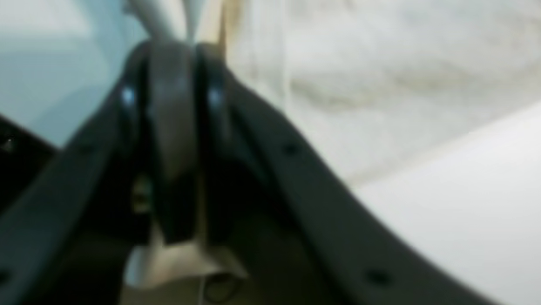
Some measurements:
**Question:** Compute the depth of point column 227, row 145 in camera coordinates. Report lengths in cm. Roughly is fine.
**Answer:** Point column 227, row 145 sits about 9 cm away.

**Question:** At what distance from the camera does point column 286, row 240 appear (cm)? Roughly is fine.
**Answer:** About 7 cm.

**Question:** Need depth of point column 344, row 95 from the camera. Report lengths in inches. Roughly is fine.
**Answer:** The camera is 5 in from point column 344, row 95.

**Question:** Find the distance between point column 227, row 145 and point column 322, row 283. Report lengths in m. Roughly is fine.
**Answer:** Looks like 0.04 m.

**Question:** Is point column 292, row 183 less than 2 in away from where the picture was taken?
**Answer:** Nope

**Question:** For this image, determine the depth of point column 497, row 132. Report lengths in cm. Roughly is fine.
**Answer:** Roughly 15 cm.

